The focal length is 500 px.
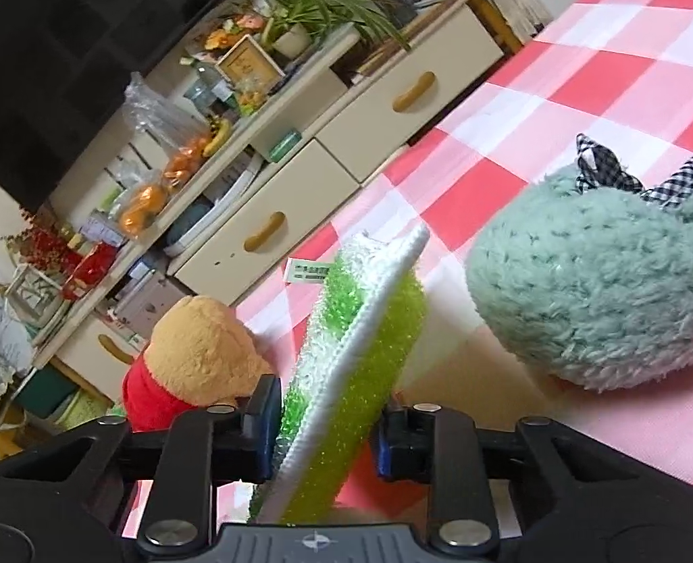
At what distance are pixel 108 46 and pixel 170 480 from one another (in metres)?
1.51

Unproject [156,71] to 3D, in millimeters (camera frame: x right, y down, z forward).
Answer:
(-563, -626, 1329)

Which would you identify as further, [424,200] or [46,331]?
[46,331]

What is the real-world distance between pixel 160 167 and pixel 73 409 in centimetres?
89.4

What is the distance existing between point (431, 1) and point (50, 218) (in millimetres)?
1363

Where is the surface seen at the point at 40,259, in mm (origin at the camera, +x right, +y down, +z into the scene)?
(-999, -67, 1426)

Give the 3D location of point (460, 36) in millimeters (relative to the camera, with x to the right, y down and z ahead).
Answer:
(309, -643, 1188)

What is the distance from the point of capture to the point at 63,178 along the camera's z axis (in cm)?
141.3

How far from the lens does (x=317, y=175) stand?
1282mm

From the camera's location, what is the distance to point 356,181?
4.300ft

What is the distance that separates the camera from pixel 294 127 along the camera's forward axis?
1.26m

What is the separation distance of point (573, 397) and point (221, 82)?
1.34 m

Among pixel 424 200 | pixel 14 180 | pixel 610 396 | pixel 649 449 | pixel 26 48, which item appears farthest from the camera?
pixel 14 180

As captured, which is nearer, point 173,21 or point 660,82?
point 660,82

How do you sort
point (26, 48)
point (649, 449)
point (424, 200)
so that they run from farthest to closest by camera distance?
point (26, 48)
point (424, 200)
point (649, 449)

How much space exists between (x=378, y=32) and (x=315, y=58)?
17.9cm

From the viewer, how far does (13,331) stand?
1.53 meters

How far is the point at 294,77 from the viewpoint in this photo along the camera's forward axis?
1.22 m

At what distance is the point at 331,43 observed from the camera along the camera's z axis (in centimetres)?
119.2

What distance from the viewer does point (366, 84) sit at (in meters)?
1.20

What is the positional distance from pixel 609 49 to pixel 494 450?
0.36m

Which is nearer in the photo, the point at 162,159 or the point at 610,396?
the point at 610,396

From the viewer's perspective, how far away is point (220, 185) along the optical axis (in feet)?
4.31
